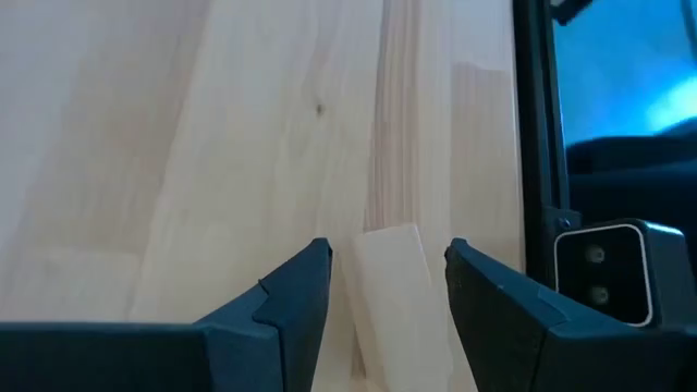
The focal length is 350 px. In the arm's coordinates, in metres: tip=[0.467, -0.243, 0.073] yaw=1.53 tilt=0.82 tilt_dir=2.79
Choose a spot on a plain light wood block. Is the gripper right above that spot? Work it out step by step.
Plain light wood block: pixel (391, 310)
Spot straight below the gripper: (333, 293)
Gap right in the picture ≈ 0.016 m
Gap up in the picture ≈ -0.009 m
Picture right, in the arm's axes = (cos(yaw), sin(yaw)) = (cos(1.53), sin(1.53)) = (0.041, 0.999)
Picture up, in the arm's axes = (-sin(yaw), cos(yaw)) = (-0.999, 0.041)
Move = gap right × picture right + gap up × picture up = 0.016 × (0.041, 0.999) + (-0.009) × (-0.999, 0.041) = (0.010, 0.016) m
Goal = tip + move = (0.467, -0.243) + (0.010, 0.016) = (0.477, -0.227) m
Length of the move = √(0.010² + 0.016²) = 0.019 m
Lined up (within 0.02 m)? 0.019 < 0.02, so yes
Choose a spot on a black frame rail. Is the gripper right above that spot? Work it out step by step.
Black frame rail: pixel (534, 131)
Spot straight below the gripper: (333, 293)
Gap right in the picture ≈ 0.120 m
Gap up in the picture ≈ 0.101 m
Picture right, in the arm's axes = (cos(yaw), sin(yaw)) = (cos(1.53), sin(1.53)) = (0.041, 0.999)
Picture up, in the arm's axes = (-sin(yaw), cos(yaw)) = (-0.999, 0.041)
Move = gap right × picture right + gap up × picture up = 0.120 × (0.041, 0.999) + 0.101 × (-0.999, 0.041) = (-0.096, 0.124) m
Goal = tip + move = (0.467, -0.243) + (-0.096, 0.124) = (0.371, -0.119) m
Length of the move = √((-0.096)² + 0.124²) = 0.157 m
Lined up (within 0.02 m)? 0.157 ≥ 0.02, so no
